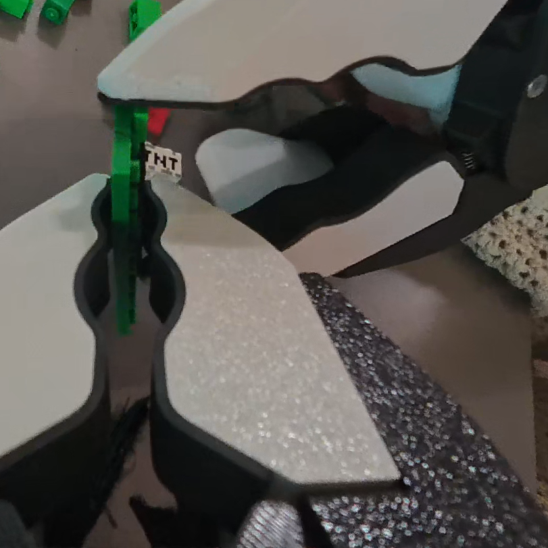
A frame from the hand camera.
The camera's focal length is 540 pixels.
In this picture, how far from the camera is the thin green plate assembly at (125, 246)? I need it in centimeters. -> Looks like 11.5cm.
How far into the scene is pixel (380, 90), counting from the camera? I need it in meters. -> Pixel (380, 90) sits about 0.171m away.
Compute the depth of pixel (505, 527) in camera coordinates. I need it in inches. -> Estimated at 2.8in.
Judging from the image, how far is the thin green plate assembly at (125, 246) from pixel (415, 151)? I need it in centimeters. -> It's about 8.0cm.
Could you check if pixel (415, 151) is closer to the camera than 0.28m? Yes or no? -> yes
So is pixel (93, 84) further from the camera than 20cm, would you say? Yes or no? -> no
